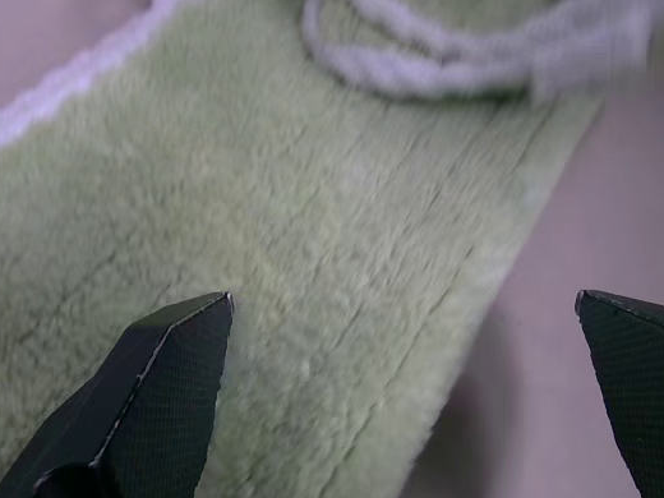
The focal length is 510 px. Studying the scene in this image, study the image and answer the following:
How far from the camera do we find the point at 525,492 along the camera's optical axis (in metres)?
0.101

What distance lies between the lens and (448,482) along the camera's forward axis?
0.323 feet

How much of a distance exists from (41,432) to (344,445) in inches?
2.03

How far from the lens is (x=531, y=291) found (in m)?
0.119

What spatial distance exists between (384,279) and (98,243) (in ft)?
0.194

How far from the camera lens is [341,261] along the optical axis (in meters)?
0.110

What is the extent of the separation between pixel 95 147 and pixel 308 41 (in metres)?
0.060

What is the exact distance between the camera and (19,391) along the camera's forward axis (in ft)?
0.290

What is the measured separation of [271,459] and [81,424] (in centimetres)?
3.9

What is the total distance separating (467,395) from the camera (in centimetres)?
10.6

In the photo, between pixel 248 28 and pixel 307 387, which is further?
pixel 248 28

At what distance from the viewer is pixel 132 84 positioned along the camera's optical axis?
12.3cm

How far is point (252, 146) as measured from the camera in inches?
4.65

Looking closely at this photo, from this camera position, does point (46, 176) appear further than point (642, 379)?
Yes

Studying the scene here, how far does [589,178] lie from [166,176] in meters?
0.111

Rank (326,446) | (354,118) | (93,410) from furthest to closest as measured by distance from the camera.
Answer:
(354,118) > (326,446) > (93,410)

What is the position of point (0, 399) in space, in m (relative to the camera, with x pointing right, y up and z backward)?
(-0.057, -0.026, -0.088)

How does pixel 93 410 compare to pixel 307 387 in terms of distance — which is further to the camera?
pixel 307 387

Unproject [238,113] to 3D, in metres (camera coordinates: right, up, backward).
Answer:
(-0.022, 0.032, -0.122)

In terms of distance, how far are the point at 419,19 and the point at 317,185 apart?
0.061 meters

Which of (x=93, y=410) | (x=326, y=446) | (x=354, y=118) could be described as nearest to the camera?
(x=93, y=410)

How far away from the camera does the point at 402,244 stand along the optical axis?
0.376 feet

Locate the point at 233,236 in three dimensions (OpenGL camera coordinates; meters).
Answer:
(-0.021, 0.003, -0.108)
